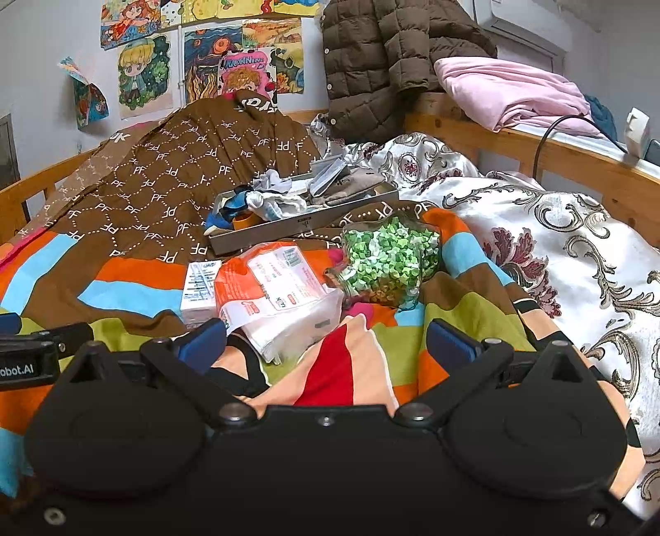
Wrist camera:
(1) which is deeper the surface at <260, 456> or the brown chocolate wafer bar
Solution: no brown chocolate wafer bar in this image
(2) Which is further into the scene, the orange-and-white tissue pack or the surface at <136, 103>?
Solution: surface at <136, 103>
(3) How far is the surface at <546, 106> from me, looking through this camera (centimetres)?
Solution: 50.3
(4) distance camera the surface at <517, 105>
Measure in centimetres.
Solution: 49.2
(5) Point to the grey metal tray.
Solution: <289, 227>
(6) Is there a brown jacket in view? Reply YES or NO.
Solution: YES
